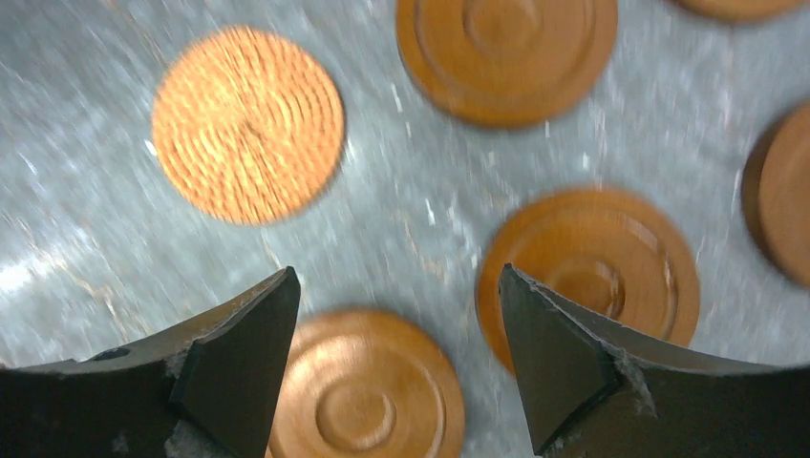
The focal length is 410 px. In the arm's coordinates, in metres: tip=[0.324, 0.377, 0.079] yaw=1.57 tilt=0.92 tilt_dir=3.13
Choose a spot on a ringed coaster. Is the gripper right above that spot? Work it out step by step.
Ringed coaster: pixel (783, 202)
Where the gripper would land: (398, 266)
Error right in the image ≈ 0.189 m
Error up in the image ≈ 0.032 m
Image right, in the arm's axes = (cos(yaw), sin(yaw)) = (cos(1.57), sin(1.57)) = (0.001, 1.000)
Image up, in the arm's axes = (-sin(yaw), cos(yaw)) = (-1.000, 0.001)
Move = error right × image right + error up × image up = 0.189 × (0.001, 1.000) + 0.032 × (-1.000, 0.001) = (-0.032, 0.189) m
Target = tip + move = (0.324, 0.377) + (-0.032, 0.189) = (0.292, 0.566) m
Distance to move = √((-0.032)² + 0.189²) = 0.192 m
Lined up (within 0.02 m)? 0.192 ≥ 0.02, so no
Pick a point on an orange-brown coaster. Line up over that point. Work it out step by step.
Orange-brown coaster: pixel (248, 109)
Where the gripper would land: (398, 266)
Error right in the image ≈ -0.076 m
Error up in the image ≈ 0.080 m
Image right, in the arm's axes = (cos(yaw), sin(yaw)) = (cos(1.57), sin(1.57)) = (0.001, 1.000)
Image up, in the arm's axes = (-sin(yaw), cos(yaw)) = (-1.000, 0.001)
Move = error right × image right + error up × image up = -0.076 × (0.001, 1.000) + 0.080 × (-1.000, 0.001) = (-0.080, -0.076) m
Target = tip + move = (0.324, 0.377) + (-0.080, -0.076) = (0.244, 0.301) m
Distance to move = √((-0.080)² + (-0.076)²) = 0.110 m
Already lined up (within 0.02 m)? 0.110 ≥ 0.02, so no
